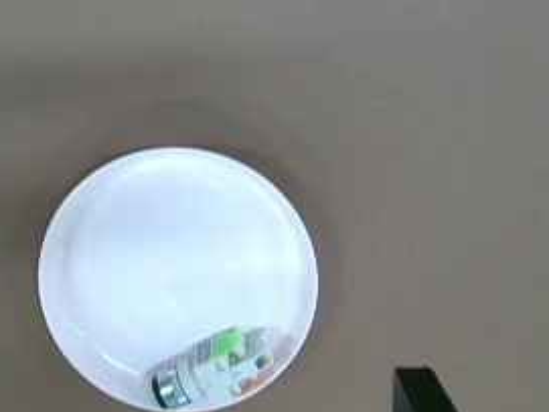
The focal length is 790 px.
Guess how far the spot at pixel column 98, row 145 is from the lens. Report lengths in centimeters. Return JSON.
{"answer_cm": 51.2}
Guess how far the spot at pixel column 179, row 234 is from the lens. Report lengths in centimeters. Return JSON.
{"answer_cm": 52.8}
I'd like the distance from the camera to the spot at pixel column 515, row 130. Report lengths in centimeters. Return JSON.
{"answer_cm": 52.1}
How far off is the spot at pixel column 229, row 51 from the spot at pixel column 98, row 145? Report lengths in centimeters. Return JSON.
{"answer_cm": 10.7}
